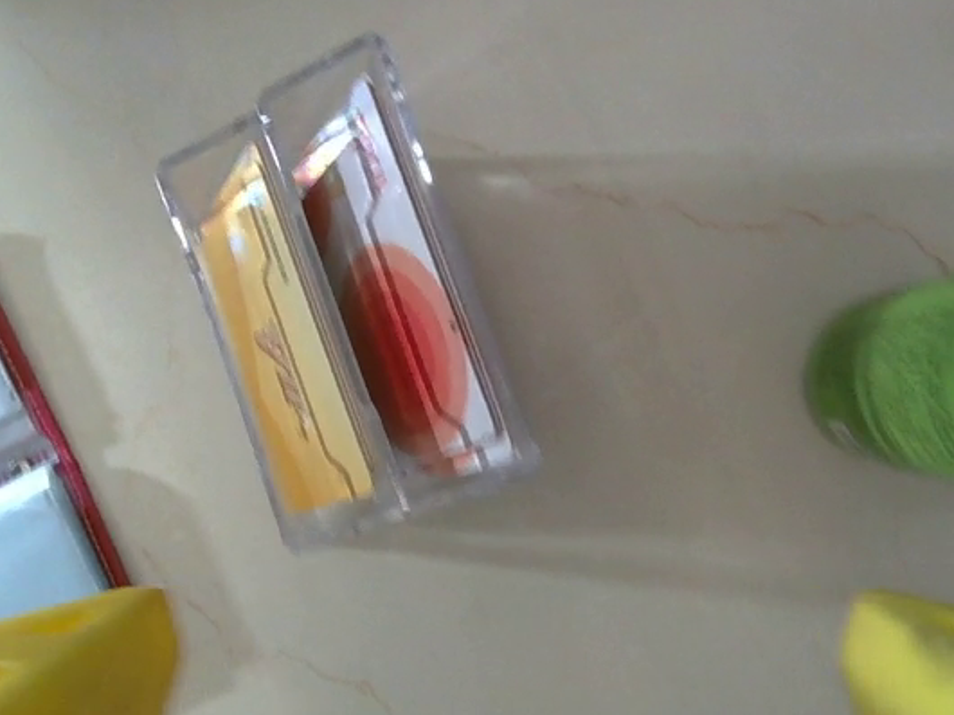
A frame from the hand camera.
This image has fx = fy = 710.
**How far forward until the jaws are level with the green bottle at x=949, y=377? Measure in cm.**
4.7 cm.

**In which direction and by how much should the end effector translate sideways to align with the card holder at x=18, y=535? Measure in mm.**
Left 149 mm.

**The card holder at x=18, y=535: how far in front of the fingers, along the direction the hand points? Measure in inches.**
3.8 in.

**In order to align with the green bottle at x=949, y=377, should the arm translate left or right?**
Right.

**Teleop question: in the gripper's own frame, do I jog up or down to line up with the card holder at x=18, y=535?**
Down.

